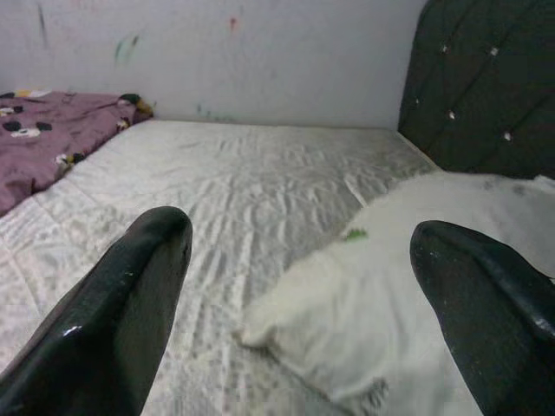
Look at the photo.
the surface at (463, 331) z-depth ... 3.1 in
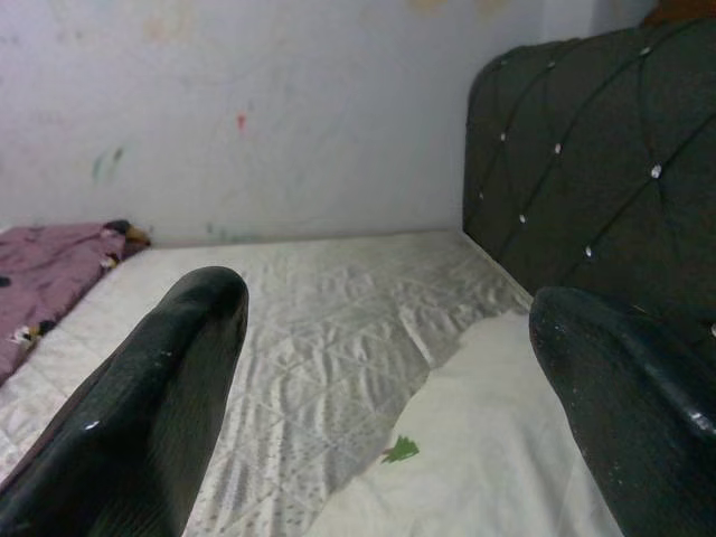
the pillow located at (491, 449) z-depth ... 17.0 in
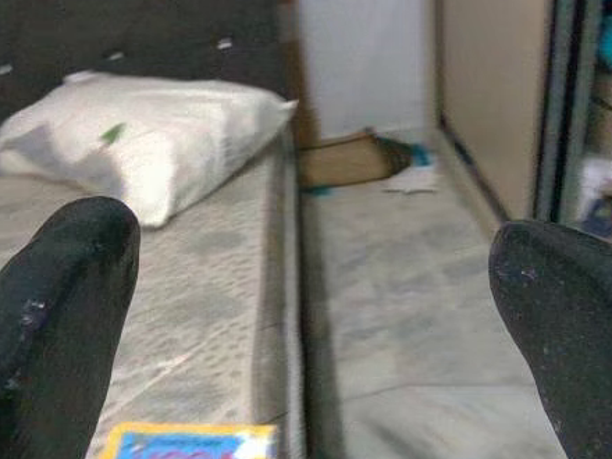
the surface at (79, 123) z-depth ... 39.3 in
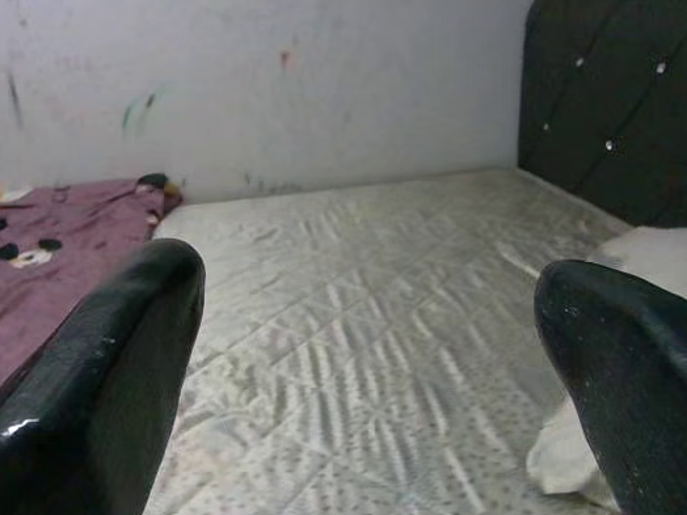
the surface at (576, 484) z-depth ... 21.4 in
